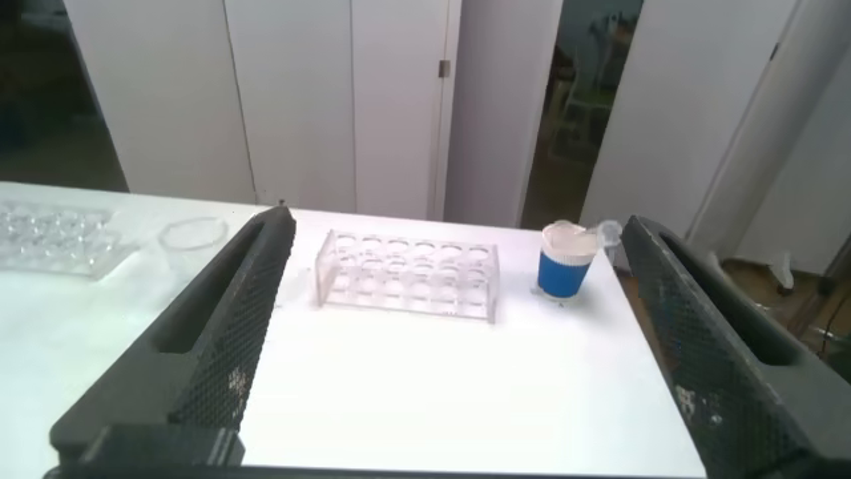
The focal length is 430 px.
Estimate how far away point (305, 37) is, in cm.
130.3
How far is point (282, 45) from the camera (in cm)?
132.4
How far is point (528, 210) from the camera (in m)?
2.23
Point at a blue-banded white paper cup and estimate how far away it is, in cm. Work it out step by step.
Pixel: (568, 250)
Opposite edges: (545, 293), (577, 226)
Apparent size = sqrt((577 - 545)**2 + (293 - 226)**2) = 74 px
Physical size ~ 10.4 cm
Depth = focal length * physical size / apparent size = 430 * 10.4 / 74 = 60.4 cm
